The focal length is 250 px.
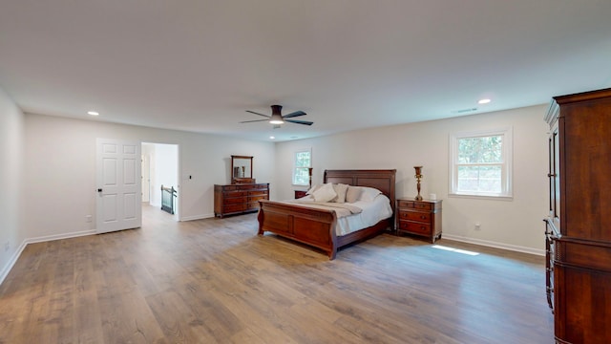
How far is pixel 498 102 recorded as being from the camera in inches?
147

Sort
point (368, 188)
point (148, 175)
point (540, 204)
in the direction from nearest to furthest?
point (540, 204), point (368, 188), point (148, 175)

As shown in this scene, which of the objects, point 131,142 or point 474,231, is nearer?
point 474,231

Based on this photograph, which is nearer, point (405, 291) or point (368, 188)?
point (405, 291)

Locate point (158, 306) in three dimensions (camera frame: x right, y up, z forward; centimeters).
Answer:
(-150, -136, 249)

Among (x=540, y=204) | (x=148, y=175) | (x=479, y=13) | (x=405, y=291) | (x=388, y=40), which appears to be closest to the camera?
(x=479, y=13)

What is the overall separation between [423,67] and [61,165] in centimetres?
648

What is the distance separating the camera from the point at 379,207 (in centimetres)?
498

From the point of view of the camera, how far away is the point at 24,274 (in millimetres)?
3189

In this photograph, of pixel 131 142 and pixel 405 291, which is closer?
pixel 405 291

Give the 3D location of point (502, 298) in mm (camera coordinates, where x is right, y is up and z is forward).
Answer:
(2121, -1361, 2643)

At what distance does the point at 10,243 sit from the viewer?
3490mm

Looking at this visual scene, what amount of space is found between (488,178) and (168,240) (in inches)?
240

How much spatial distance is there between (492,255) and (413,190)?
1796mm

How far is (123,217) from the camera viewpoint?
5.50 m

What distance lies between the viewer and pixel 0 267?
3.04 m

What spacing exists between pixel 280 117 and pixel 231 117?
4.60 ft

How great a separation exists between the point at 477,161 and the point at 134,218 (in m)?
7.34

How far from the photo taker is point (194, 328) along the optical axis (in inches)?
84.7

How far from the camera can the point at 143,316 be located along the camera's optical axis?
2314 millimetres

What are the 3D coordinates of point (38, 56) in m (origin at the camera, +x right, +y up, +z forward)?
(-2.42, 1.04, 2.22)

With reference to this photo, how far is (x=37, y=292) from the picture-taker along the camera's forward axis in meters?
2.74

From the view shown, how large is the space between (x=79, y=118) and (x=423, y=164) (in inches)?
277
